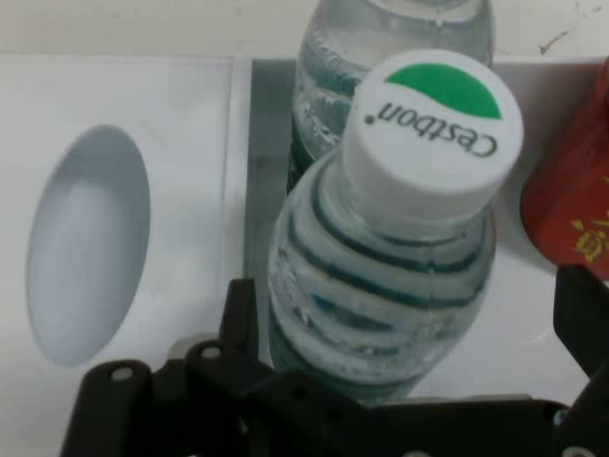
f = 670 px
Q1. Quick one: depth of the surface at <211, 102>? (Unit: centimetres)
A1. Around 25.2 cm.

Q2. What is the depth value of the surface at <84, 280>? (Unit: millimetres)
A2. Around 226 mm.

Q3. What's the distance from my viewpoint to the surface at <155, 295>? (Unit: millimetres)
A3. Around 219 mm.

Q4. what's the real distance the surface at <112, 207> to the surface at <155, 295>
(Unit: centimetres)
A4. Around 4.0 cm.

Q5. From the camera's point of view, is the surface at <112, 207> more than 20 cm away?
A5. Yes.

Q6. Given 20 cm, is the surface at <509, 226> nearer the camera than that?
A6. No.

